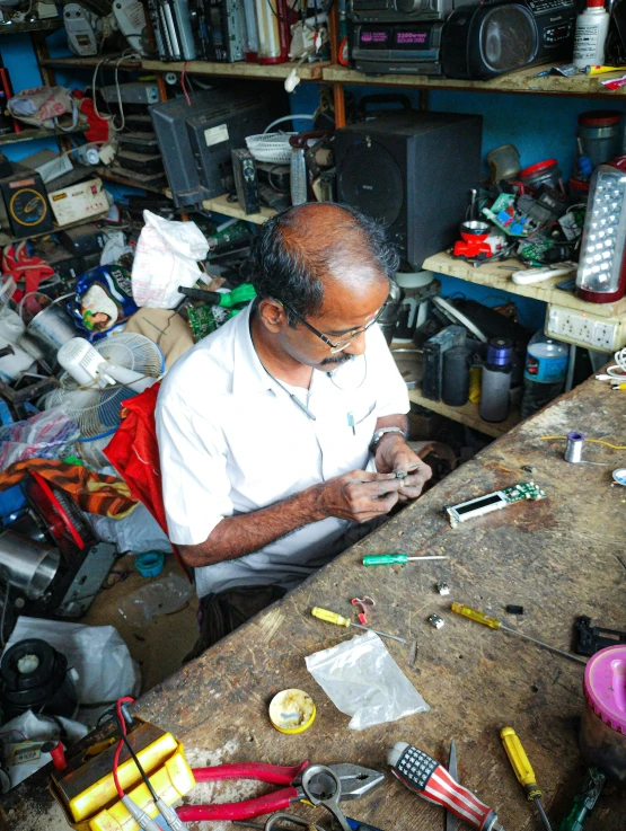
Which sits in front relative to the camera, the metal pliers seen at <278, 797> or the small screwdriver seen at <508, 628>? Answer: The metal pliers
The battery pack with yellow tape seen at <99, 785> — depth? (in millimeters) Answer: 772 millimeters
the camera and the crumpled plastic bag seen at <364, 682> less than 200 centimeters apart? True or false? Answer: True
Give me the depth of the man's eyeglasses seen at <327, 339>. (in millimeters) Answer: 1148 millimeters
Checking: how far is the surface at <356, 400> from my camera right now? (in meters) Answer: 1.353 meters
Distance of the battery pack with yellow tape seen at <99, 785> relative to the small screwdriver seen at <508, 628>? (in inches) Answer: 18.1 inches
